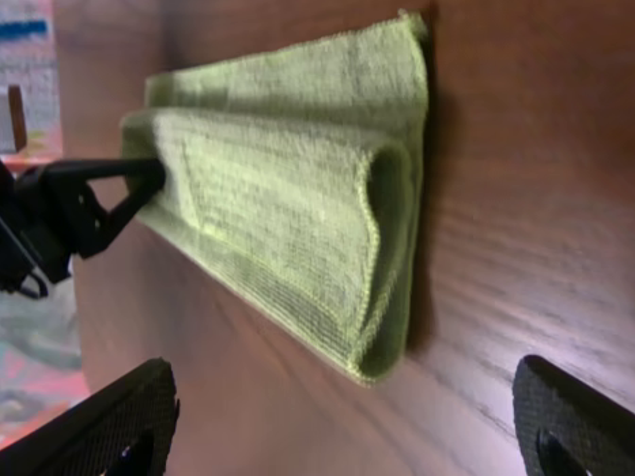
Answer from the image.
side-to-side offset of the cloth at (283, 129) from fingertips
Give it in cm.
Left 2.3 centimeters.
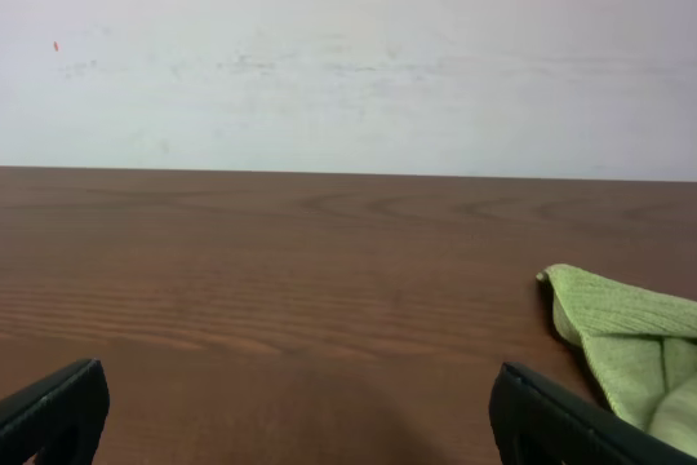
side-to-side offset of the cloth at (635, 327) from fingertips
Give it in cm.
Right 27.7 centimeters.
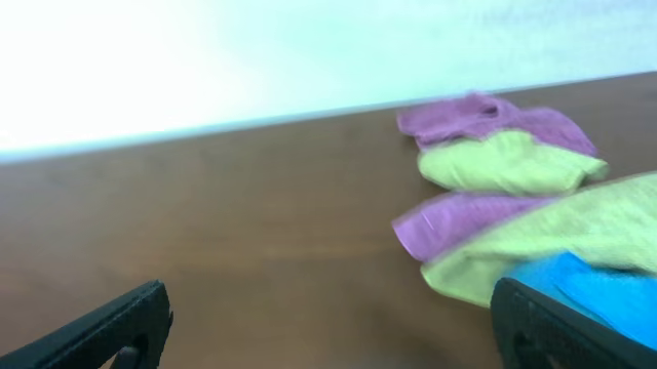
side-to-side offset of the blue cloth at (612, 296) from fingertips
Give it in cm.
Right 17.5 centimeters.
